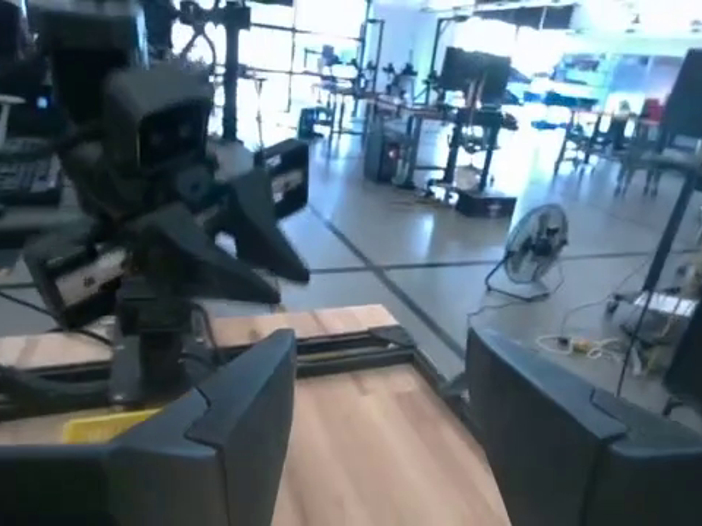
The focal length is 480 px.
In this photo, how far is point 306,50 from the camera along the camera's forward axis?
4935 millimetres

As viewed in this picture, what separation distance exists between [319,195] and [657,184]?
423.3cm

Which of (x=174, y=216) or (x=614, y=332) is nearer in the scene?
(x=174, y=216)

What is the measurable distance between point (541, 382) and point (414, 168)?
5.309 metres

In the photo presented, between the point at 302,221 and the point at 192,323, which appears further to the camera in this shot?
the point at 302,221

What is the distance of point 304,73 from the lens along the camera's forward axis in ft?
16.304

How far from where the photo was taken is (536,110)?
16.821ft

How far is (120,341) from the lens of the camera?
65.3cm

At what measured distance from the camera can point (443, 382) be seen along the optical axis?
2.219 feet

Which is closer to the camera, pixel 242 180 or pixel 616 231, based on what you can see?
pixel 242 180

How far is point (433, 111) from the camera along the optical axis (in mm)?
4815

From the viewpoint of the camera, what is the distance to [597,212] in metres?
4.967

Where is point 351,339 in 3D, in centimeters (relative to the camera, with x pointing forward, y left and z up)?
(75.8, 0.0, -12.2)

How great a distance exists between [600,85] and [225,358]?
520.8 cm

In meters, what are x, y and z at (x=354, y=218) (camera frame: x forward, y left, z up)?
(4.186, -0.027, 0.391)

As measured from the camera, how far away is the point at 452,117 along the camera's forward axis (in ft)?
15.104

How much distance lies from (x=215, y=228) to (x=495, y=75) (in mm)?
4449

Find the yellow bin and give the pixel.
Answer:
(111, 425)
